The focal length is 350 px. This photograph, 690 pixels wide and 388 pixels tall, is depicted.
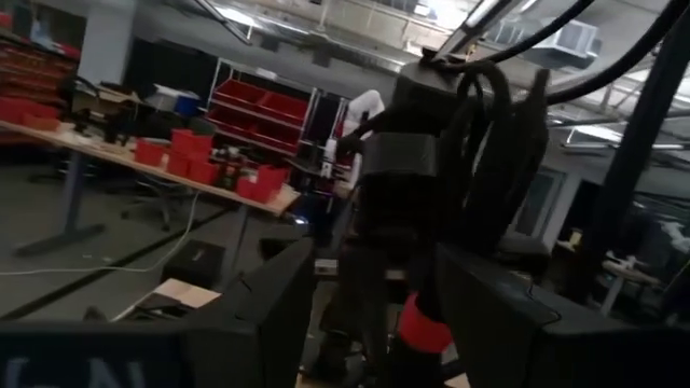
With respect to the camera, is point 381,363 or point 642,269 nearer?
point 381,363

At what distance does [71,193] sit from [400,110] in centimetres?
294.7

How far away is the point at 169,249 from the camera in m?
2.87

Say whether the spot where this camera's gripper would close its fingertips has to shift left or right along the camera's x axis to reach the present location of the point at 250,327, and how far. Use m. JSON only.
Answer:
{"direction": "left", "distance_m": 0.026}

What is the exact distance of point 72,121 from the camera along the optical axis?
241.5 cm

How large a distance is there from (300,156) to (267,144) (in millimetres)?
426

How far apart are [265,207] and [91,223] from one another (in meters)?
1.80

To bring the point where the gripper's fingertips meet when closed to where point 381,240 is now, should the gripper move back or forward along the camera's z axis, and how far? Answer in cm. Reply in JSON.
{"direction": "forward", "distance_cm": 11.1}

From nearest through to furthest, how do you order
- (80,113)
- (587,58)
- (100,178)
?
(80,113), (587,58), (100,178)

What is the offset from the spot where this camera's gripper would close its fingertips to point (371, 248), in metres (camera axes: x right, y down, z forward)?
(0.005, 0.013, 0.109)

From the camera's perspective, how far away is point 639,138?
0.56 meters

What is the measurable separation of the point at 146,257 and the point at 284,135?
2.08 metres

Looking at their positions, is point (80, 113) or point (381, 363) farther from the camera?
point (80, 113)

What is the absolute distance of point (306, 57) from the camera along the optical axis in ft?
15.55

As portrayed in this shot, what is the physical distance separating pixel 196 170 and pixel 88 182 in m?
2.44

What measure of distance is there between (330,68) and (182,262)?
11.077 ft

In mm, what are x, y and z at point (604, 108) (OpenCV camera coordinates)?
(3178, -1100, 4272)

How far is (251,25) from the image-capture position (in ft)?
15.16

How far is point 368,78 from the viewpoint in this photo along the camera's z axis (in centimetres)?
477.5

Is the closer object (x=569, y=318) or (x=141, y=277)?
(x=569, y=318)

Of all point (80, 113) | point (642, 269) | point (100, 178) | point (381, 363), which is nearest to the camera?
point (381, 363)

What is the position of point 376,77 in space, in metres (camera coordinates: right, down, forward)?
(0.405, -1.651, 4.791)

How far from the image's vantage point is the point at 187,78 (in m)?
4.47

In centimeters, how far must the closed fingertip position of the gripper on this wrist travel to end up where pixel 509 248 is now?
12.4

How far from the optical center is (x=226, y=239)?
3.40 meters

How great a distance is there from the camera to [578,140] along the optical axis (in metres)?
4.68

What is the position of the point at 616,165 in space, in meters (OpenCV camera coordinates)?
(0.457, -0.054, 0.588)
